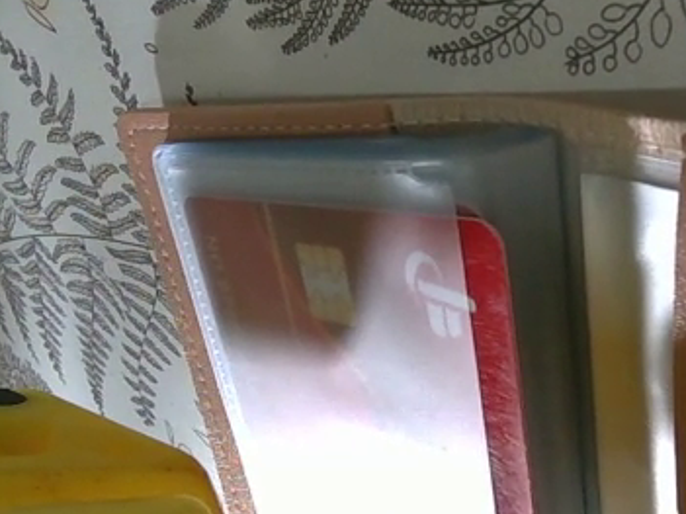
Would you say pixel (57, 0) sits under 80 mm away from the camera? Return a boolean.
False
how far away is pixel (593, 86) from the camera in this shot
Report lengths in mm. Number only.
82
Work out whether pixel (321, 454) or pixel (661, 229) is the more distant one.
pixel (321, 454)
